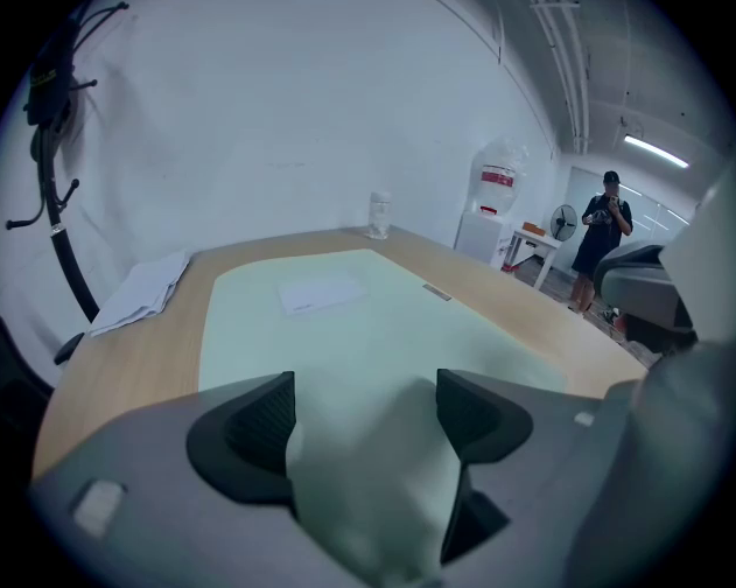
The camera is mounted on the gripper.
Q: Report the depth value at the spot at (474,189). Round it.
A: 89 cm.
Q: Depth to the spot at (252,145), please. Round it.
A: 36 cm.
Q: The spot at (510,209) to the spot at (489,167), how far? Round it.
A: 29 cm.
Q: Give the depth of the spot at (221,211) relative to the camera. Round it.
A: 41 cm.
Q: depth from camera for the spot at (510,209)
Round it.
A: 84 cm.
